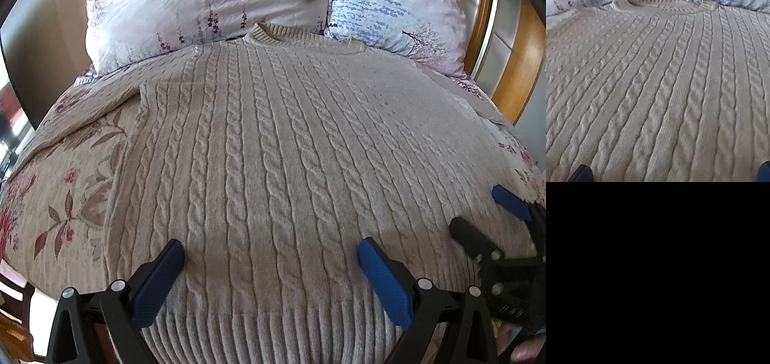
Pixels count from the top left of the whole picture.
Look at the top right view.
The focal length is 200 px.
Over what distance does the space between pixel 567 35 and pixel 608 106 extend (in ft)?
0.711

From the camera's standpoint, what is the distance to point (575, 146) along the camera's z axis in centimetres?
12.5

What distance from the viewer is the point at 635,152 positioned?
0.118 meters

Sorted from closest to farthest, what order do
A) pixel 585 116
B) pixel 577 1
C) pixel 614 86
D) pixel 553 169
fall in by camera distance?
pixel 553 169 → pixel 585 116 → pixel 614 86 → pixel 577 1

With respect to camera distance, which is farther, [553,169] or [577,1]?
[577,1]

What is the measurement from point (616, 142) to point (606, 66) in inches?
4.07

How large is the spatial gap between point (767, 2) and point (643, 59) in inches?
11.42

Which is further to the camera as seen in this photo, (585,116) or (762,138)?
(585,116)

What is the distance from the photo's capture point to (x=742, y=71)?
177mm

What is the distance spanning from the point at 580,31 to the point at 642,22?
106 mm

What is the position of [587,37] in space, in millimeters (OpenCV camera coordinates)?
(-109, -82, 284)

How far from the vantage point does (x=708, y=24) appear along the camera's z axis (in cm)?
28.7

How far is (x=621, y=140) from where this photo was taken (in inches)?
4.96

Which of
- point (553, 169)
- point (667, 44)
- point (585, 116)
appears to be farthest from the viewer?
point (667, 44)

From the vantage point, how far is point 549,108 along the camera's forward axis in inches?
6.26

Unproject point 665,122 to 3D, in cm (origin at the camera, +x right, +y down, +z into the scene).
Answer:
(0.5, 2.2, 13.5)

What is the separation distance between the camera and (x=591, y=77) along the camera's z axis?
192 millimetres

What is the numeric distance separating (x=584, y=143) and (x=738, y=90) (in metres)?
0.126

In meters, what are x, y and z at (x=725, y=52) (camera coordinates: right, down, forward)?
(0.075, -0.044, 0.212)

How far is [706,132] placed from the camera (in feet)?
0.414

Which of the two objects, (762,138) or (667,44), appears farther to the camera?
(667,44)

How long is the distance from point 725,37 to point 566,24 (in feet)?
0.961

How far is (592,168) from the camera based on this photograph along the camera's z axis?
11.0 centimetres
